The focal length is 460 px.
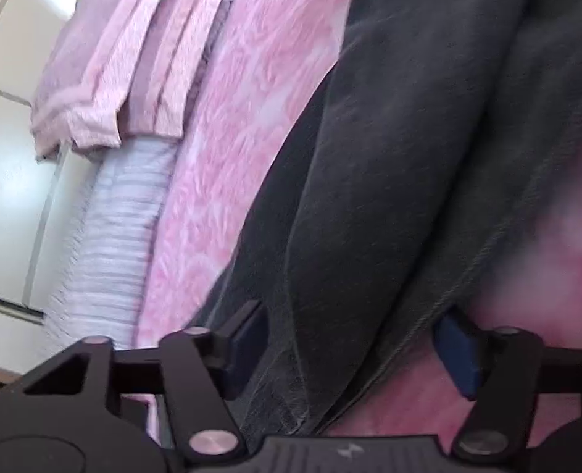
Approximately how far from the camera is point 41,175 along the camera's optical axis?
1819 mm

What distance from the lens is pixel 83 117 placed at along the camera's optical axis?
626 mm

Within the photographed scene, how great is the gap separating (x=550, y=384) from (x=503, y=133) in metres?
0.078

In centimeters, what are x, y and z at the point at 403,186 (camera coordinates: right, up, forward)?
(3.4, 1.5, 13.6)

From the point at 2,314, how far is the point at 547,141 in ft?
6.864

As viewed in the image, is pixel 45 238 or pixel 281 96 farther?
pixel 45 238

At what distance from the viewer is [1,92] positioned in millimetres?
1733

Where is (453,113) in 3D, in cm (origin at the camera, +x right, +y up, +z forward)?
(4.8, 3.6, 12.8)

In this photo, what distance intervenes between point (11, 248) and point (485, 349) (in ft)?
6.775

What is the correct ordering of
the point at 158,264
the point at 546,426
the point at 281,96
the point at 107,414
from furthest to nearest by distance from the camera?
1. the point at 158,264
2. the point at 281,96
3. the point at 546,426
4. the point at 107,414

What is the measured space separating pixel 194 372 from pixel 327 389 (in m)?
0.091

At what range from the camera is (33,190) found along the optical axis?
1.799 m

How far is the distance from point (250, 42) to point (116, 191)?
301 mm

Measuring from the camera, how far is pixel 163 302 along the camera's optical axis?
54.5cm

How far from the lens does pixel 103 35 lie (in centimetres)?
62.3

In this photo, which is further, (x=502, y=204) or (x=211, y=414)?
(x=502, y=204)

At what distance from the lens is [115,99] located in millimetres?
625

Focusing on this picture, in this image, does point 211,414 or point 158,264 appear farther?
point 158,264

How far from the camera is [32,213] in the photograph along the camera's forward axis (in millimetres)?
1793

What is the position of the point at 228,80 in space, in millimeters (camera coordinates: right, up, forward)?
(-85, 199, 573)

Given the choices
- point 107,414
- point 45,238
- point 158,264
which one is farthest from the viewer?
point 45,238

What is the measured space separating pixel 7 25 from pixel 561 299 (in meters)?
2.383

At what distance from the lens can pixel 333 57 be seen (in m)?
0.329
